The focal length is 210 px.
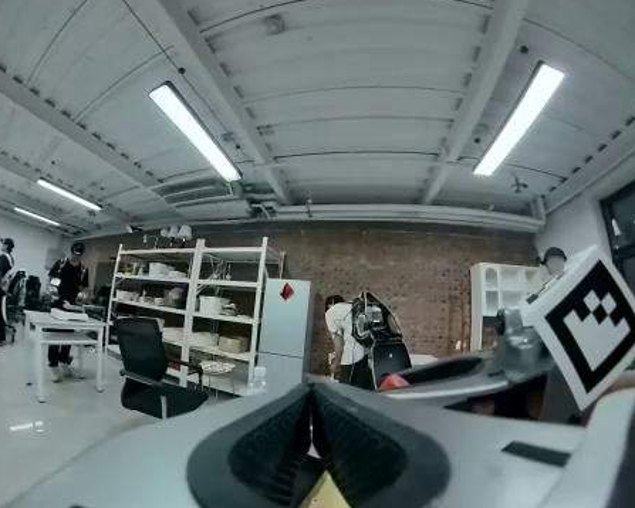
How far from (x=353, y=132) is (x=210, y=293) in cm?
286.7

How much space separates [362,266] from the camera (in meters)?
2.885

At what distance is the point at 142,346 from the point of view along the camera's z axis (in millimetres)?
1189

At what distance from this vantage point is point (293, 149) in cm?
229.7

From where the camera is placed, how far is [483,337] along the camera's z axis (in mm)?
2116

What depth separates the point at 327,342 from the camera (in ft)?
8.711

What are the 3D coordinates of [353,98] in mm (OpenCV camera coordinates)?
(311, -1322, 1630)

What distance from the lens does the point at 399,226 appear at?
2953 mm

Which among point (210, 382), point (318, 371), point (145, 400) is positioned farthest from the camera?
point (318, 371)

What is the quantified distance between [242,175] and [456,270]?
2.921 m

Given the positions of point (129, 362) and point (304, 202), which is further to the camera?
point (304, 202)

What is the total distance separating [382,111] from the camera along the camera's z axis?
1.719 m

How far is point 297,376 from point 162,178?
331.9 cm

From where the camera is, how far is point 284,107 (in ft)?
5.730

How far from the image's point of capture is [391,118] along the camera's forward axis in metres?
1.781

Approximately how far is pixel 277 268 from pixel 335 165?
1.588m

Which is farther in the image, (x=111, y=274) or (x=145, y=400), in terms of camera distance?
(x=111, y=274)

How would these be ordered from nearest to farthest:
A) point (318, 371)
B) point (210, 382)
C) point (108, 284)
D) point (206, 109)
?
point (206, 109) → point (210, 382) → point (318, 371) → point (108, 284)

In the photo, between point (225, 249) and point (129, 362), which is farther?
point (225, 249)

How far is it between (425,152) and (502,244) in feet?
6.033

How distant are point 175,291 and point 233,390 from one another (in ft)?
5.226

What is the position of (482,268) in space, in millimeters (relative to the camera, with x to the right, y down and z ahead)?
(2040, 140, 2312)

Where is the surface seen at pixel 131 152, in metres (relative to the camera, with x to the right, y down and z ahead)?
(-2.361, -1.395, 2.107)
